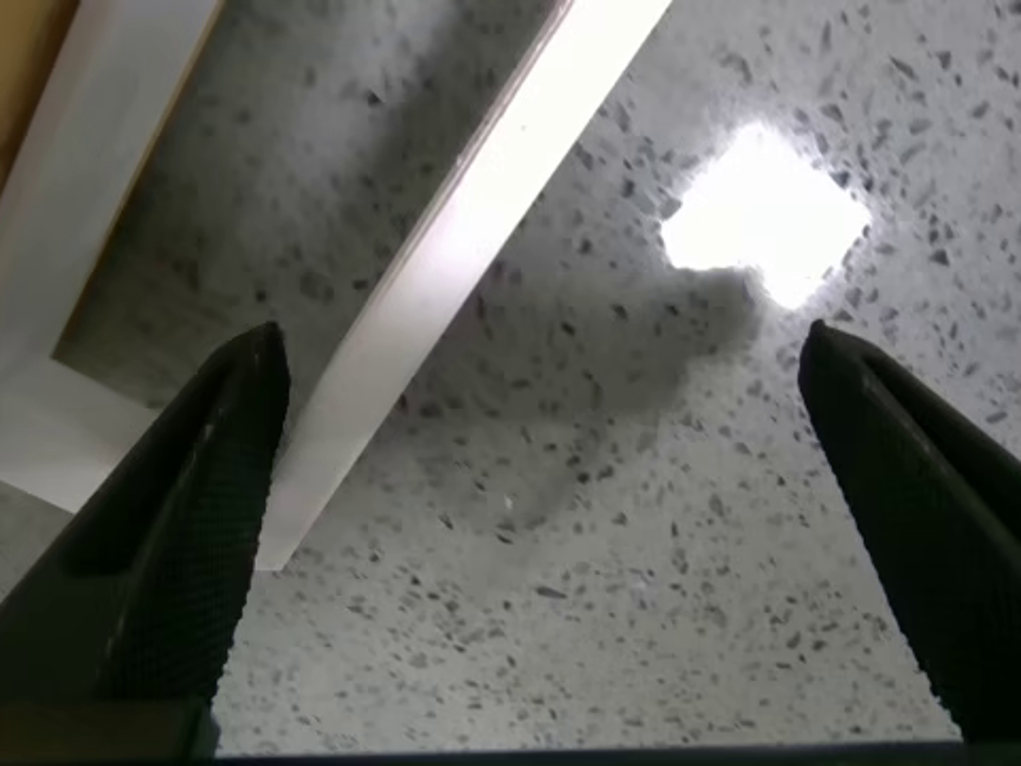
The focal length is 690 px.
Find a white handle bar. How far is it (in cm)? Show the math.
Position in the image: (460, 235)
Edges: (405, 245), (470, 289)
Size in pixels = √((470 − 405)² + (289 − 245)²) = 78 px
Physical size ≈ 1.3 cm
Distance = focal length × physical size / size in pixels = 690 × 1.3 / 78 = 11.5 cm
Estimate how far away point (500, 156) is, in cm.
10.5
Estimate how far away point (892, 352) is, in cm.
14.7
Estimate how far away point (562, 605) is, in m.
0.169
